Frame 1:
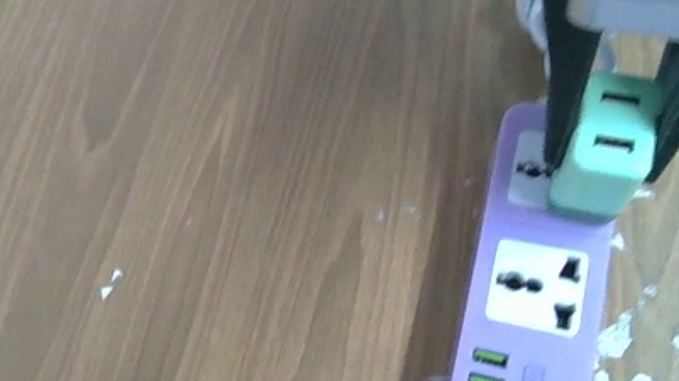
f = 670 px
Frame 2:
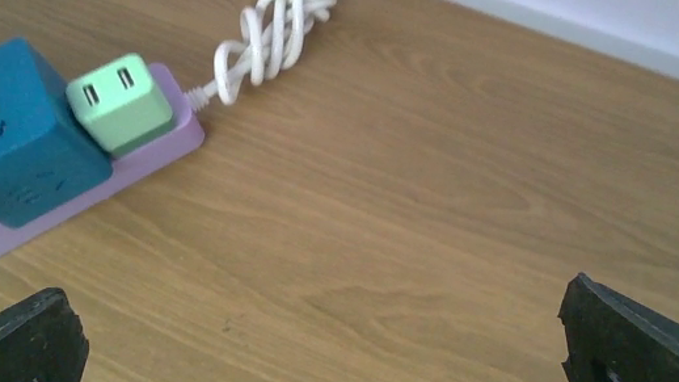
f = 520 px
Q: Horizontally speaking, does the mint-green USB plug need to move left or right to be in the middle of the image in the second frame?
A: Right.
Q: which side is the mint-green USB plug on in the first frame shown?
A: Right.
